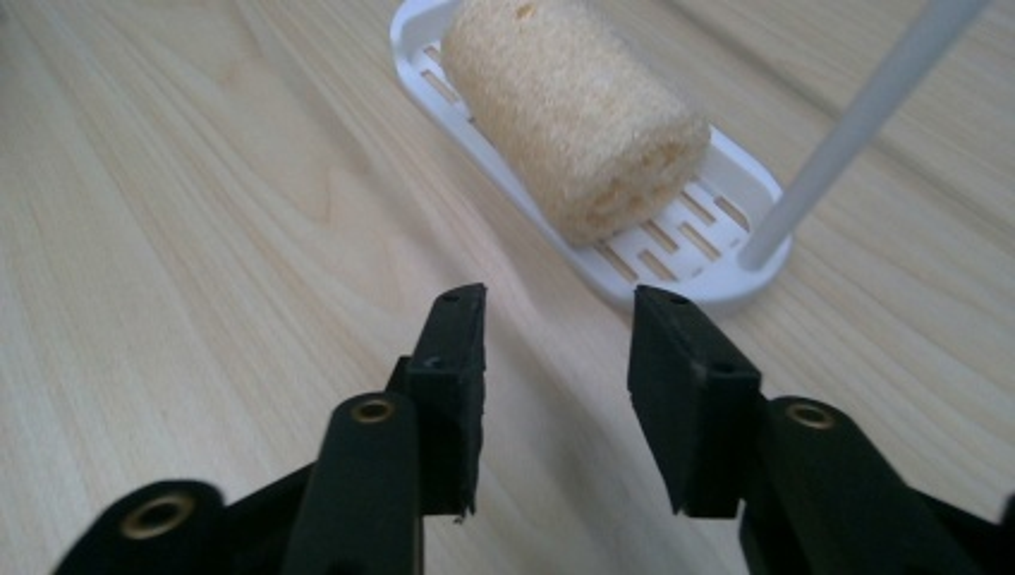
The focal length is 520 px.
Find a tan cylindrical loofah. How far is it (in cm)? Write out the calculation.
Position in the image: (590, 125)
Edges: (508, 159), (623, 44)
Apparent size = √((623 − 508)² + (159 − 44)²) = 163 px
True size ≈ 4.3 cm
Distance = focal length × true size ÷ apparent size = 520 × 4.3 ÷ 163 = 13.7 cm
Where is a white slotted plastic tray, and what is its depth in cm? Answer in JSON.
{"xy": [671, 255], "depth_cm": 16.4}
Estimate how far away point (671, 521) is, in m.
0.13
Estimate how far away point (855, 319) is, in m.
0.16
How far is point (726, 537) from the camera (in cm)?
12.8
